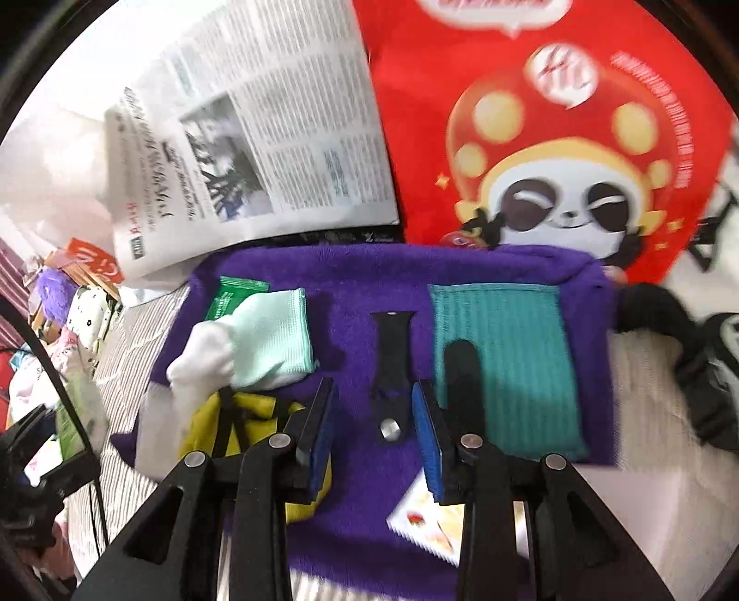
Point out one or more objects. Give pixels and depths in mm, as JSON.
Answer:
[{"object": "mint-and-white sock", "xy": [250, 352], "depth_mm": 180}, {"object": "teal ribbed cloth", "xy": [508, 370], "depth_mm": 148}, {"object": "small green packet", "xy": [231, 296], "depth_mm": 235}]

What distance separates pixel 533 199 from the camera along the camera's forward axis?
0.458 ft

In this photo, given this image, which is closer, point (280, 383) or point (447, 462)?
point (447, 462)

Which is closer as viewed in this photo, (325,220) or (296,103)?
(296,103)

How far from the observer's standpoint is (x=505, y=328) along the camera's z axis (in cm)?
16.1

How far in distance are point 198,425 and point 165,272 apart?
0.680 ft

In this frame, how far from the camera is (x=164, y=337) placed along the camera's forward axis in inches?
10.26

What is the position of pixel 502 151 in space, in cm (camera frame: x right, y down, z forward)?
(6.9, -8.8, 12.5)

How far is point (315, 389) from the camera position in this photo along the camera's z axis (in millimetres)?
185

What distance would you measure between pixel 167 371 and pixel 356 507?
177mm

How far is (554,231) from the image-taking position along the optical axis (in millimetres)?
150

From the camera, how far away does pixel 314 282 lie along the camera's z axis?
226 millimetres

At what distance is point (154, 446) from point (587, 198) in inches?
13.39

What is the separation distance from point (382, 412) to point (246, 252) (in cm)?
17.8

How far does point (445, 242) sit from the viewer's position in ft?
0.639

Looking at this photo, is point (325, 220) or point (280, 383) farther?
point (325, 220)

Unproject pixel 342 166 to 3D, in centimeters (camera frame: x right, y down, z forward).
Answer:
(-2.1, -9.4, 16.4)

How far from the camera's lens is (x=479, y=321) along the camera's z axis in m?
0.168
